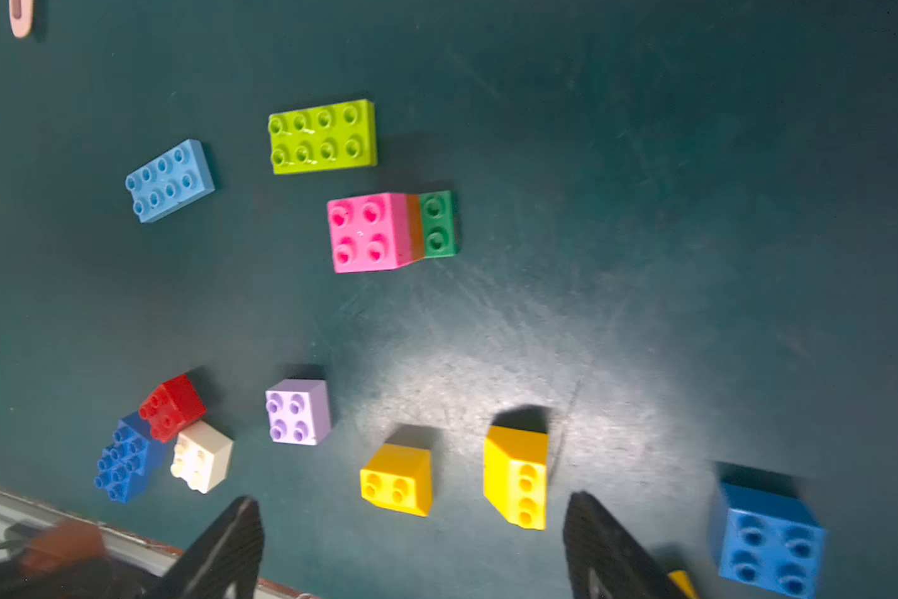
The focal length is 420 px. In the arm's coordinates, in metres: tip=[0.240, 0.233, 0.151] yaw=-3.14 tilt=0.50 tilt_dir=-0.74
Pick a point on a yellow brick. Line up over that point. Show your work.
Yellow brick: at (395, 476)
Where the gripper would land: (505, 351)
Offset right in the picture ≈ -0.051 m
Offset up in the picture ≈ -0.064 m
Picture right, in the arm's axes = (cos(yaw), sin(yaw)) = (cos(-3.14), sin(-3.14)) = (-1.000, -0.002)
Picture up, in the arm's axes = (-sin(yaw), cos(yaw)) = (0.002, -1.000)
Move = offset right × picture right + offset up × picture up = -0.051 × (-1.000, -0.002) + (-0.064) × (0.002, -1.000) = (0.051, 0.064) m
Target = tip + move = (0.240, 0.233) + (0.051, 0.064) = (0.291, 0.297) m
Distance to move = √(0.051² + 0.064²) = 0.082 m
Lined up already (within 0.02 m)? 0.082 ≥ 0.02, so no
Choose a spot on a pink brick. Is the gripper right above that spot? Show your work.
Pink brick: at (375, 222)
Where the gripper would land: (505, 351)
Offset right in the picture ≈ -0.050 m
Offset up in the picture ≈ 0.063 m
Picture right, in the arm's axes = (cos(yaw), sin(yaw)) = (cos(-3.14), sin(-3.14)) = (-1.000, -0.002)
Picture up, in the arm's axes = (-sin(yaw), cos(yaw)) = (0.002, -1.000)
Move = offset right × picture right + offset up × picture up = -0.050 × (-1.000, -0.002) + 0.063 × (0.002, -1.000) = (0.050, -0.063) m
Target = tip + move = (0.240, 0.233) + (0.050, -0.063) = (0.290, 0.170) m
Distance to move = √(0.050² + (-0.063)²) = 0.080 m
Lined up (within 0.02 m)? 0.080 ≥ 0.02, so no
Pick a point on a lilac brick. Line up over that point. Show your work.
Lilac brick: at (299, 411)
Where the gripper would land: (505, 351)
Offset right in the picture ≈ -0.115 m
Offset up in the picture ≈ -0.041 m
Picture right, in the arm's axes = (cos(yaw), sin(yaw)) = (cos(-3.14), sin(-3.14)) = (-1.000, -0.002)
Picture up, in the arm's axes = (-sin(yaw), cos(yaw)) = (0.002, -1.000)
Move = offset right × picture right + offset up × picture up = -0.115 × (-1.000, -0.002) + (-0.041) × (0.002, -1.000) = (0.115, 0.041) m
Target = tip + move = (0.240, 0.233) + (0.115, 0.041) = (0.355, 0.274) m
Distance to move = √(0.115² + 0.041²) = 0.122 m
Lined up already (within 0.02 m)? 0.122 ≥ 0.02, so no
